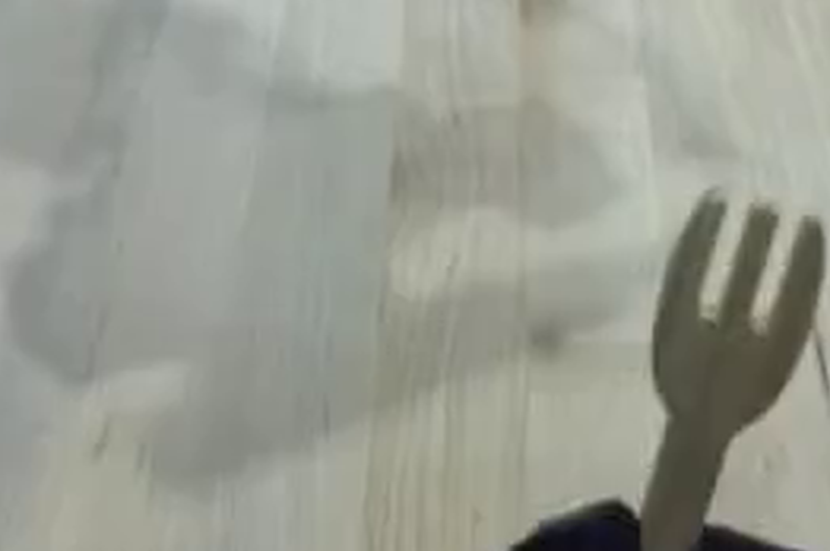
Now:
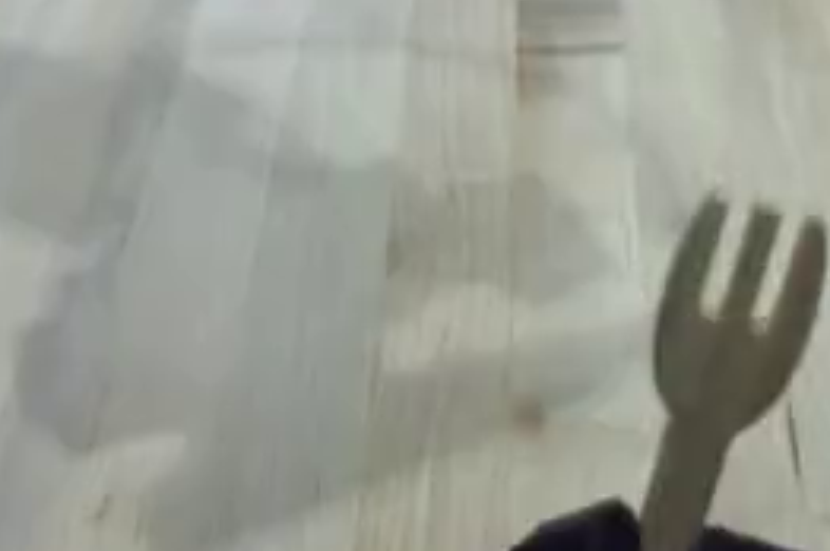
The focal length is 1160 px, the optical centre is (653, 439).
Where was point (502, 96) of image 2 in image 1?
[505, 20]
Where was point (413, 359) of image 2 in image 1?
[422, 282]
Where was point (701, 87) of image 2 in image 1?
[711, 8]
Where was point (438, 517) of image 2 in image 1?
[455, 442]
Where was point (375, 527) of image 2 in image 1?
[389, 452]
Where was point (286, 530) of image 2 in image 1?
[296, 457]
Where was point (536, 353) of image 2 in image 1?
[551, 275]
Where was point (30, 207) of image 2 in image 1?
[16, 136]
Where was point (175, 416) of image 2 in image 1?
[176, 344]
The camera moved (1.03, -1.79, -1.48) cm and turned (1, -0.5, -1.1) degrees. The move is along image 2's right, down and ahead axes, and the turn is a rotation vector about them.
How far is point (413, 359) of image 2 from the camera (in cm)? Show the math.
Match in image 1: (422, 282)
Lens distortion: small
With the camera's turn undone = (422, 282) rotated by (-1, 0.5, 1.1) degrees = (436, 299)
Disparity in y = 299 - 359 = -60 px
Pixels from centre = 299 - 439 = -140 px
Depth = (focal length * move down - pixels from centre * move ahead) / disparity = (1160 * (-1.79) - (-140) * (-1.48)) / (-60) = (-2076.4 - 207.2) / (-60) = -2283.6 / (-60) = 38.1 cm
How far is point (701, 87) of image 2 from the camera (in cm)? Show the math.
Match in image 1: (711, 8)
Lens distortion: small
With the camera's turn undone = (711, 8) rotated by (-1, 0.5, 1.1) degrees = (729, 32)
Disparity in y = 32 - 87 = -55 px
Pixels from centre = 32 - 439 = -407 px
Depth = (focal length * move down - pixels from centre * move ahead) / disparity = (1160 * (-1.79) - (-407) * (-1.48)) / (-55) = (-2076.4 - 602.36) / (-55) = -2678.76 / (-55) = 48.7 cm
